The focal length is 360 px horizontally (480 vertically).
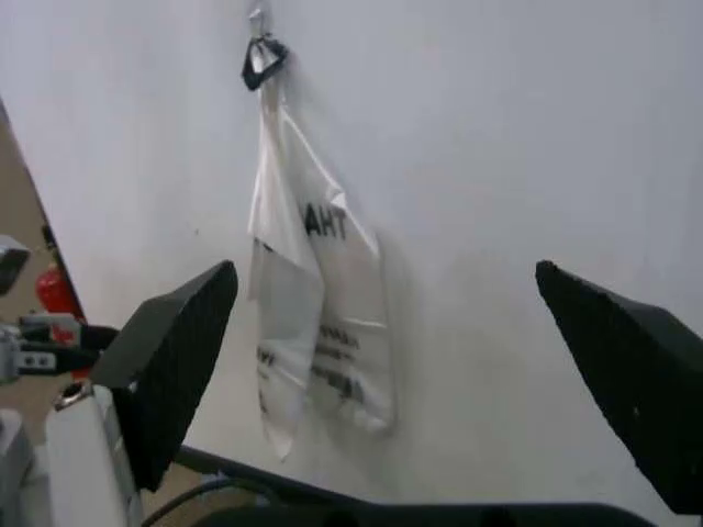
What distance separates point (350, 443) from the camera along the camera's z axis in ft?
1.98

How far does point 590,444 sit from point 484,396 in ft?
0.40

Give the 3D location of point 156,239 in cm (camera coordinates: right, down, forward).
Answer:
(-37.4, -4.5, 69.4)

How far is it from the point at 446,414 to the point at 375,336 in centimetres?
13.0

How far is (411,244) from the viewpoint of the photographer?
446 millimetres

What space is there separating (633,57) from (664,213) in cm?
11.1

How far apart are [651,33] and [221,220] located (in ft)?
1.83

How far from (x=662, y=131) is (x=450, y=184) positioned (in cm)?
18.8

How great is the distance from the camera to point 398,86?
1.308 ft

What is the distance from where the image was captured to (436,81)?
14.93 inches

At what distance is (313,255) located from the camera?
0.48 m

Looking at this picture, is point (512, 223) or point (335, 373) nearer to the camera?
point (512, 223)

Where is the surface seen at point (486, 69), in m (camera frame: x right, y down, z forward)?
(0.140, -0.152, 0.355)

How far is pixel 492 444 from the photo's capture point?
18.80 inches

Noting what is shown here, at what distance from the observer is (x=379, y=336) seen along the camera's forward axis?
49.1cm

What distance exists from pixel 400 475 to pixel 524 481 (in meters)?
0.19

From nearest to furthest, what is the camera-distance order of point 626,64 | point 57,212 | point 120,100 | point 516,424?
point 626,64 < point 516,424 < point 120,100 < point 57,212

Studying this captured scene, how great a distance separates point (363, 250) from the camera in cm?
46.0

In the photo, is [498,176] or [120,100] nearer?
[498,176]

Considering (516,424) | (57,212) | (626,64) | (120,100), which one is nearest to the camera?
(626,64)

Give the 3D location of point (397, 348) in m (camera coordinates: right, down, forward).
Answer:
(0.070, 0.082, 0.500)

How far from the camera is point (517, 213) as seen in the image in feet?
1.25

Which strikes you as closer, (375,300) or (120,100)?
(375,300)
